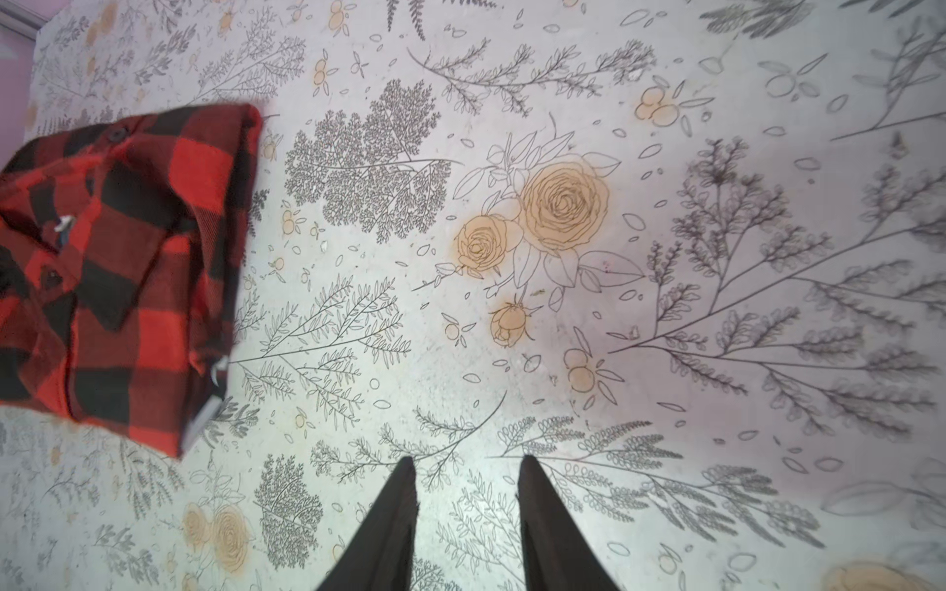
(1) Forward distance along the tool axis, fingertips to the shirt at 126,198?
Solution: About 6.9 inches, forward only.
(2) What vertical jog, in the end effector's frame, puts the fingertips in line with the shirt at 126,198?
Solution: Go 1.4 inches up.
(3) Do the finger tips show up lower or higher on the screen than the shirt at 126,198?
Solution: In the shot, the finger tips appear lower than the shirt at 126,198.
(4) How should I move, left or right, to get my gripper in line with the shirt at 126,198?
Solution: Confirmed: left.
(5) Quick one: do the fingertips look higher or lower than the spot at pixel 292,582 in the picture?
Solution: The fingertips are higher in the picture.
